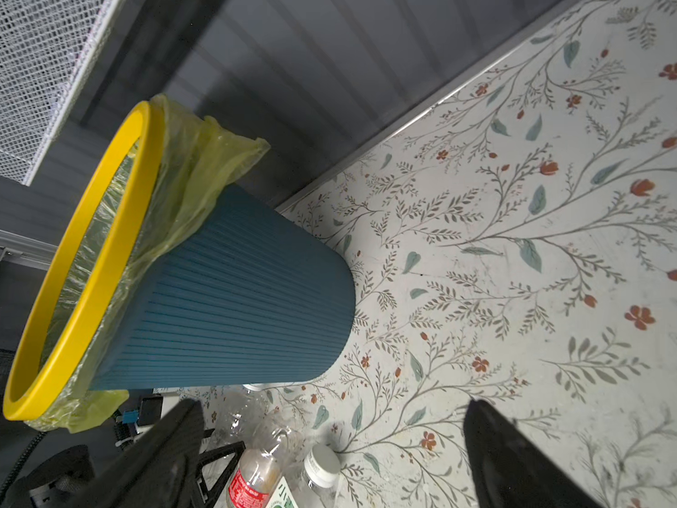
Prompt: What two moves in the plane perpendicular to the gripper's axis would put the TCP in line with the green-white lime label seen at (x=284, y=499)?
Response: left 5.4 cm, down 31.6 cm

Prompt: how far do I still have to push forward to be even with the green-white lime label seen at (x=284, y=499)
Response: ~12.7 cm

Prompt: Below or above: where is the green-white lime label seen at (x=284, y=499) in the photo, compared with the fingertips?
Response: below

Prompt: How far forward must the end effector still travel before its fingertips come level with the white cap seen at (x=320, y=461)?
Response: ~14.2 cm

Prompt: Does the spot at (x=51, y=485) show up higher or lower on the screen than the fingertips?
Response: lower

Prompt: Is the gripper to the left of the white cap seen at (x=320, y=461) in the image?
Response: no

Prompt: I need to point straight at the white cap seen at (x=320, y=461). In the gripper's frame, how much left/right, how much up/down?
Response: left 1.2 cm, down 27.4 cm

